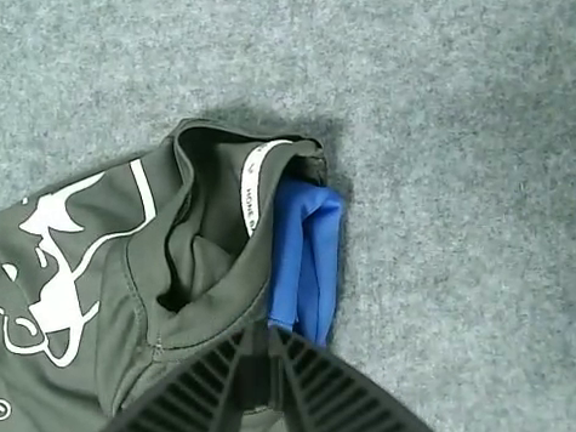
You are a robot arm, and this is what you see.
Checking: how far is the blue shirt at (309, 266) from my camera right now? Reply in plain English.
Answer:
From the viewpoint of this photo, the blue shirt at (309, 266) is 25.8 centimetres away.
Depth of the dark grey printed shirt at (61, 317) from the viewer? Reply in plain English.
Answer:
Along the camera's viewing axis, the dark grey printed shirt at (61, 317) is 25.9 centimetres out.
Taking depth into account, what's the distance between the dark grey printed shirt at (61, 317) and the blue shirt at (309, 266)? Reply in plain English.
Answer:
Taking depth into account, the dark grey printed shirt at (61, 317) and the blue shirt at (309, 266) are 11.9 centimetres apart.
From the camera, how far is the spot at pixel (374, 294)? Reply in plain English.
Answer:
In camera coordinates, the spot at pixel (374, 294) has a depth of 27.7 centimetres.
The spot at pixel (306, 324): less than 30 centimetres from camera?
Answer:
yes
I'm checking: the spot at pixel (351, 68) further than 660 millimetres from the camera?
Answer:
no
